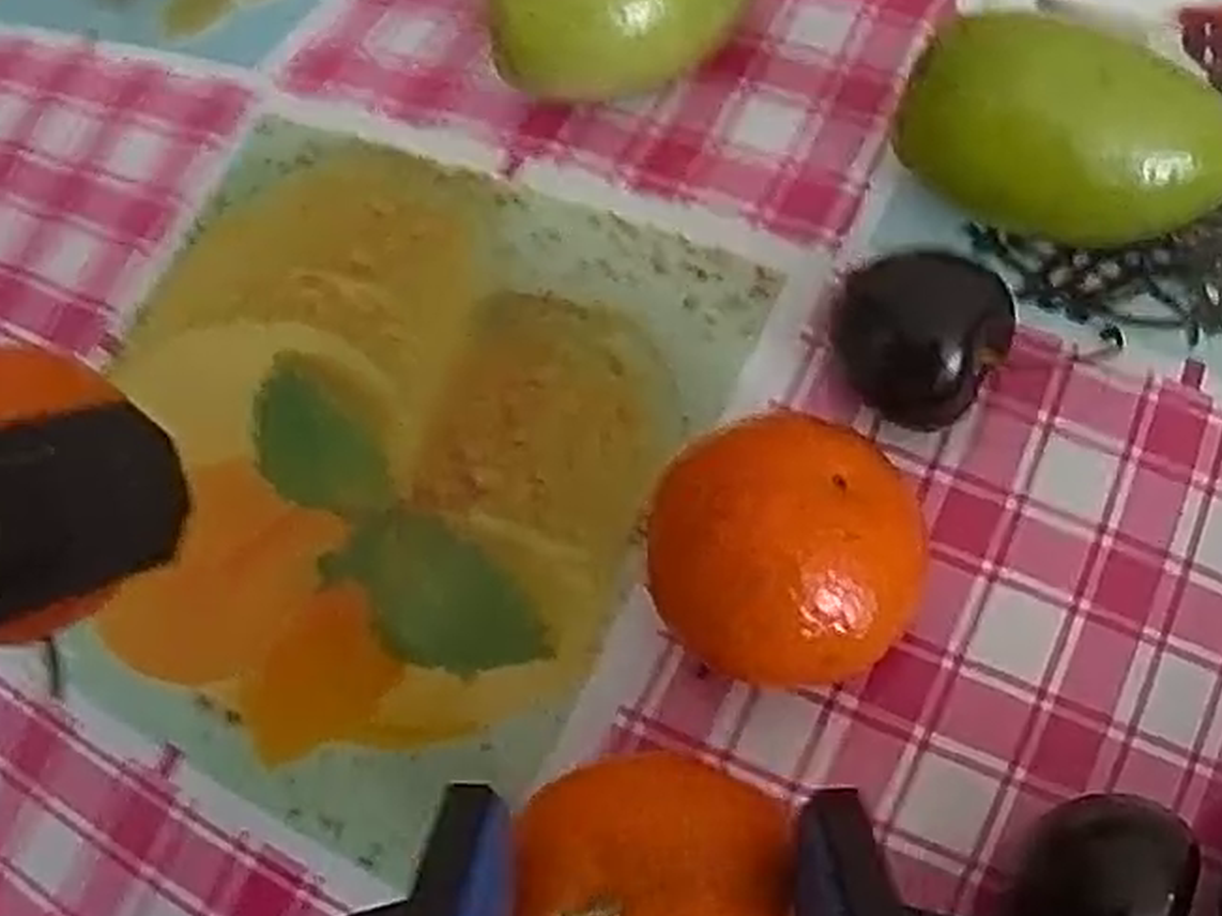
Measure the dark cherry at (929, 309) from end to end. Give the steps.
Actual size ~ 2.6 cm
Edges: (865, 402), (966, 257)
Size in the image = sqrt((966 - 865)**2 + (402 - 257)**2) = 177 px
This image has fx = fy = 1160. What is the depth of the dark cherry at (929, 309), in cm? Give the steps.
Distance = focal length * actual size / size in the image = 1160 * 2.6 / 177 = 17.0 cm
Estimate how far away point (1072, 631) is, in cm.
15.8
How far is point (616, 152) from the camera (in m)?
0.201
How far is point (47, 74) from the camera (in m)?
0.238
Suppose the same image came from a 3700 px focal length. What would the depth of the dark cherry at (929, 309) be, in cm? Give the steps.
Distance = focal length * actual size / size in the image = 3700 * 2.6 / 177 = 54.4 cm
